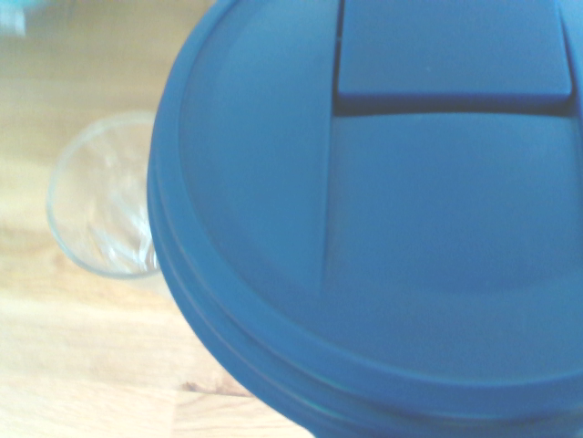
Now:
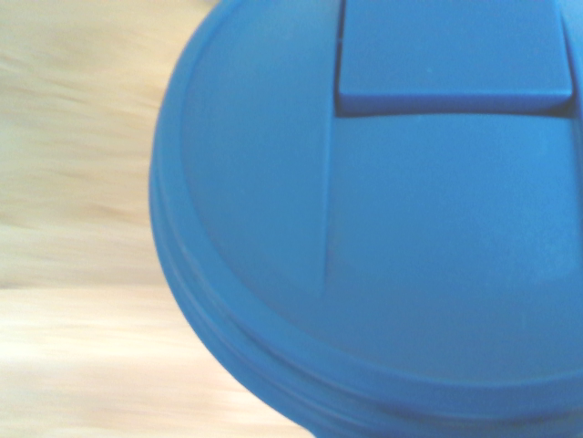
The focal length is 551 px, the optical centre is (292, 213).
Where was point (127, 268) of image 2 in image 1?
out of view
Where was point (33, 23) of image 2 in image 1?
out of view
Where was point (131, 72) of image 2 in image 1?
out of view
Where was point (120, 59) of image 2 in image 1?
out of view
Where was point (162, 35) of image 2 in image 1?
out of view
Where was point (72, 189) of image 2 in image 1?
out of view
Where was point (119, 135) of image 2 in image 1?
out of view
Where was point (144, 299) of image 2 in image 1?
out of view
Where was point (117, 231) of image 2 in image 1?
out of view
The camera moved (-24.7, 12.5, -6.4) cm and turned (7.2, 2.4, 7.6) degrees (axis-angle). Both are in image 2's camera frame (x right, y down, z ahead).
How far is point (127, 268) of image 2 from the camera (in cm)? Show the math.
Match in image 1: out of view, so can't triangulate
Estimated depth ≈ 42.2 cm
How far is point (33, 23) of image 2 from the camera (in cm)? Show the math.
Match in image 1: out of view, so can't triangulate
Estimated depth ≈ 51.3 cm
